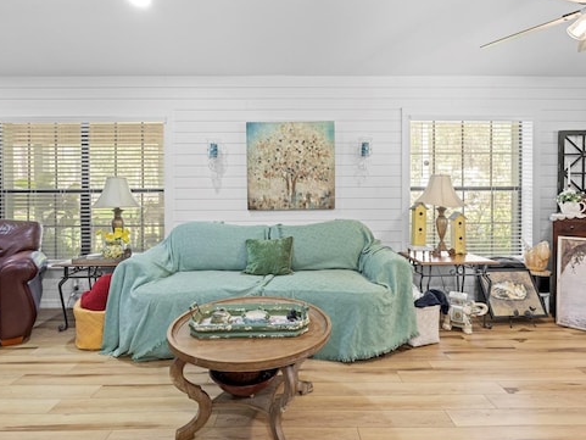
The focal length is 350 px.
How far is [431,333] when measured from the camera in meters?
2.86

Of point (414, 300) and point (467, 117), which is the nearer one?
point (414, 300)

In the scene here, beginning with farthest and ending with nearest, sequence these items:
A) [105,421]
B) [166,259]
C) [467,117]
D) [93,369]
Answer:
[467,117] → [166,259] → [93,369] → [105,421]

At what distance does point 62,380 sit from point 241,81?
299cm

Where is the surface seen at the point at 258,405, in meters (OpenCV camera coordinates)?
(-0.18, 0.99, 1.94)

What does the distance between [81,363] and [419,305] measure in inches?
103

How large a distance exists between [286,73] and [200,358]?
9.70 ft

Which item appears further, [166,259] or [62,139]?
[62,139]

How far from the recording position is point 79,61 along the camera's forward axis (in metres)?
3.37

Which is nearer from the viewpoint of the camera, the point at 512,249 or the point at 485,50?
the point at 485,50

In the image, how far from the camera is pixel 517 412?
6.62 feet

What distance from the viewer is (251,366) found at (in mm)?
1573

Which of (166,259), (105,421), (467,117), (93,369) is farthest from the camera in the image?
(467,117)

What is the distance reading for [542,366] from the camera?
252cm

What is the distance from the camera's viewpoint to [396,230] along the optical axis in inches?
150

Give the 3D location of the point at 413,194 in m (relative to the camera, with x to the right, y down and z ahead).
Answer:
(1.34, -0.29, 3.87)

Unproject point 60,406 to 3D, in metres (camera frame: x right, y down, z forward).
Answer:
(-1.36, 1.08, 2.12)

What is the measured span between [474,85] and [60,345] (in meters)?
4.62

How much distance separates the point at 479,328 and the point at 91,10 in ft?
14.0

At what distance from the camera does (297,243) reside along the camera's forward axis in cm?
330

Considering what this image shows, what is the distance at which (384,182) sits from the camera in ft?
12.3

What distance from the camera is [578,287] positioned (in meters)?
3.16

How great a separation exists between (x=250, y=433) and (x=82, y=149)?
11.1 ft
